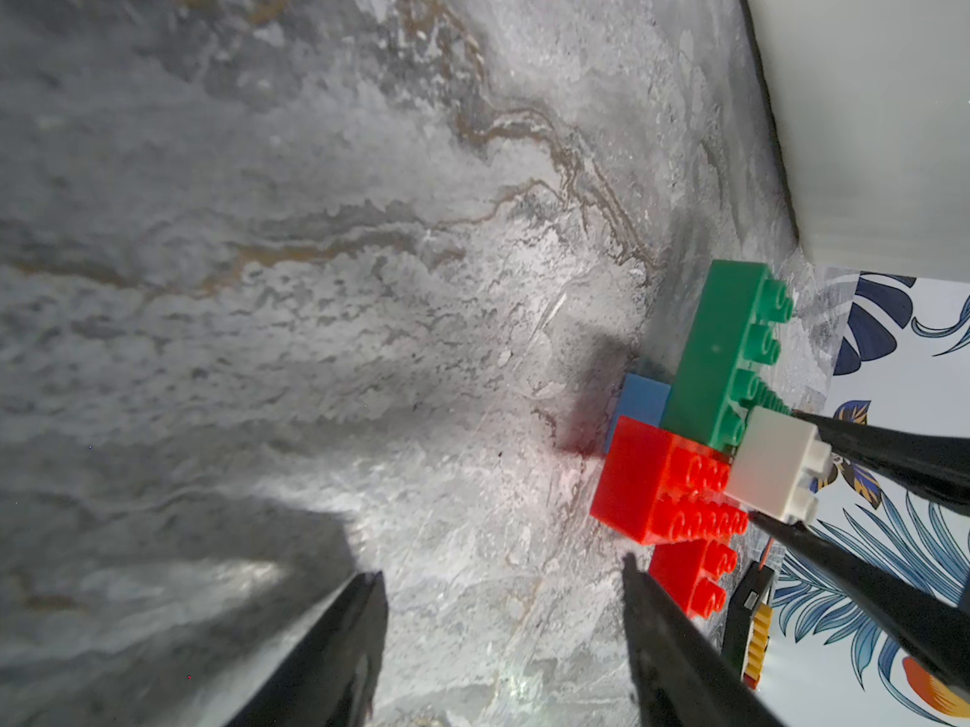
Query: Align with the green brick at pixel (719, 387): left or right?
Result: Right.
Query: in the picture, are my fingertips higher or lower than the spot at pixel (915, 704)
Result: Higher.
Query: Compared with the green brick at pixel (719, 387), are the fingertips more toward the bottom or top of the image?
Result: Bottom.
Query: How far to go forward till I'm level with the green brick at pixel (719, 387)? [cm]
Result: 6.5cm.
